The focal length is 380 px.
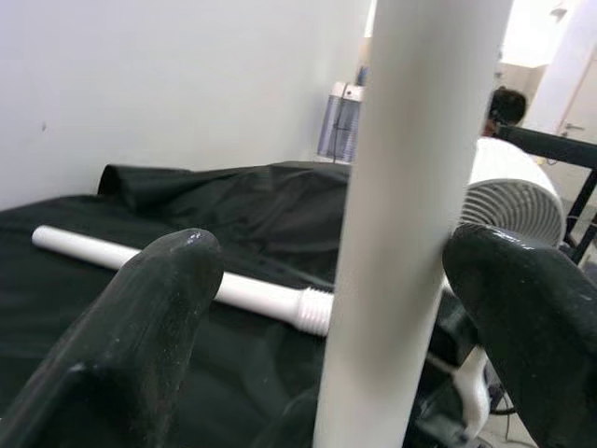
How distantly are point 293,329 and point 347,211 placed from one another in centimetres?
34.3

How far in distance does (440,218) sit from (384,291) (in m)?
0.022

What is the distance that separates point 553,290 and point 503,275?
0.011 m

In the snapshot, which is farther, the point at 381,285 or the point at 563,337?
the point at 381,285

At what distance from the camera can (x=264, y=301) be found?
0.410 metres

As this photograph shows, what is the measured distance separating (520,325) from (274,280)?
0.447 metres

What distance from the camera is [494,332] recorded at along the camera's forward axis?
76 millimetres

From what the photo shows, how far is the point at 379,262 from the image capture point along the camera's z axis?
0.093 m

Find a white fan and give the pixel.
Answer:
(518, 187)

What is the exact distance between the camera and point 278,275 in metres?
0.519

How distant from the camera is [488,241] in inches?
3.24

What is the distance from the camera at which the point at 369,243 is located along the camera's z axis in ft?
0.305

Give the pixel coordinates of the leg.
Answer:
(410,187)

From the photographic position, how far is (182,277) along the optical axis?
0.073m

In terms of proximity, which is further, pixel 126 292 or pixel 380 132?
pixel 380 132

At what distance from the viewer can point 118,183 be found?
1.851 feet

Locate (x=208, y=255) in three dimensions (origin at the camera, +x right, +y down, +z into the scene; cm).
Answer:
(-2.3, 0.8, 9.0)

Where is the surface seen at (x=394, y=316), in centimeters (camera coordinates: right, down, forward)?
(2.3, 2.4, 9.7)

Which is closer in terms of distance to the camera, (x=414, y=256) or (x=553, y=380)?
(x=553, y=380)
